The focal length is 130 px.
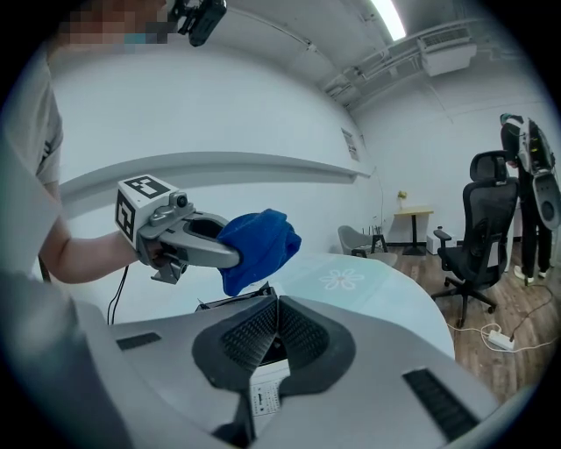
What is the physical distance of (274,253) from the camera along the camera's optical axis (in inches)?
5.70

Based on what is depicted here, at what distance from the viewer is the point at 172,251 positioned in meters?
0.140

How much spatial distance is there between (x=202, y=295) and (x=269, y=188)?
33.33 inches

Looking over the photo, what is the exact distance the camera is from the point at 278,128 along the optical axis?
0.937 meters

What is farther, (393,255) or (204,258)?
(393,255)

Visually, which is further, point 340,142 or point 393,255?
point 340,142

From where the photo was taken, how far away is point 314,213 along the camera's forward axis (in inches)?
51.43

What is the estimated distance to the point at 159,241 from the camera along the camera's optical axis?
12.7 centimetres

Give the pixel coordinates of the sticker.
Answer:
(265, 395)

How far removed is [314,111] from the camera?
129.5 cm

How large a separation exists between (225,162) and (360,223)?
2023 millimetres

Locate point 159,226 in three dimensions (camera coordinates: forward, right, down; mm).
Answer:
(133, -153, -3)

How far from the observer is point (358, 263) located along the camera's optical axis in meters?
0.507

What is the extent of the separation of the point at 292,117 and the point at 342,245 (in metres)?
1.298

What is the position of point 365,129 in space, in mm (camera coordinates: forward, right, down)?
(1962, 1635, -1936)

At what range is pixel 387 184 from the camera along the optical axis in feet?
6.370

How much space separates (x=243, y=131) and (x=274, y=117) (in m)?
0.393

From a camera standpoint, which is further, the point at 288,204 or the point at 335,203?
the point at 335,203
